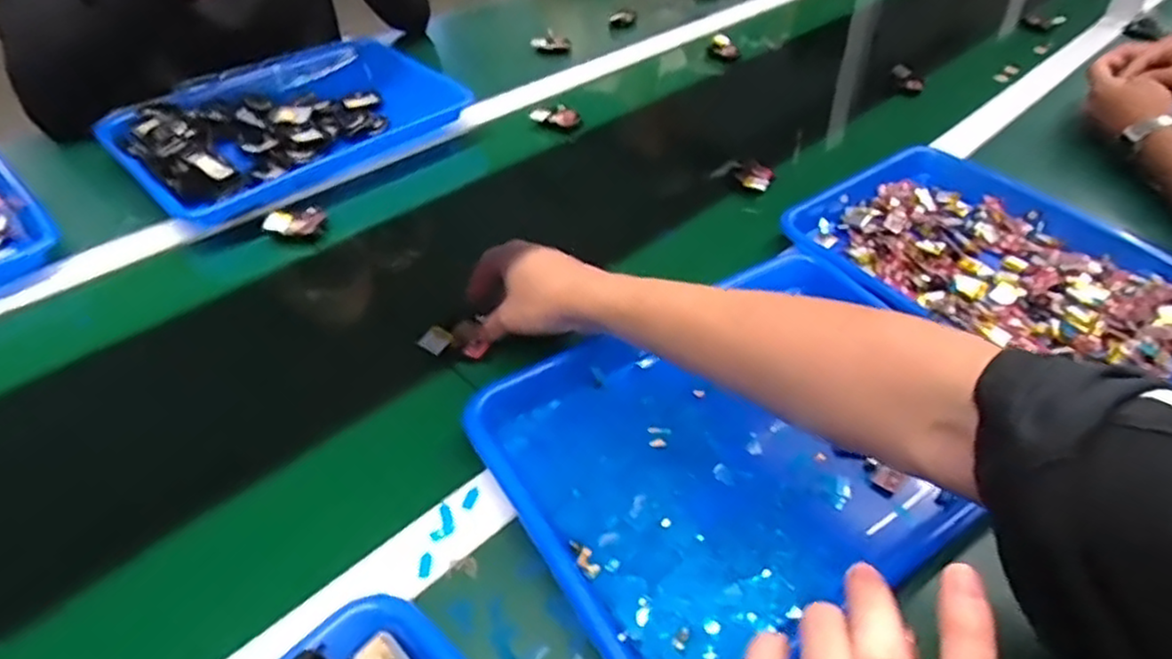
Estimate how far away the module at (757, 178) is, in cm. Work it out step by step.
Endpoints: (735, 168), (770, 186)
Actual size ≈ 4.1 cm
Size in the image = √((770 - 735)² + (186 - 168)²) = 39 px
Focal length ≈ 700 px
Depth = focal length · actual size / size in the image = 700 · 4.1 / 39 = 73.6 cm
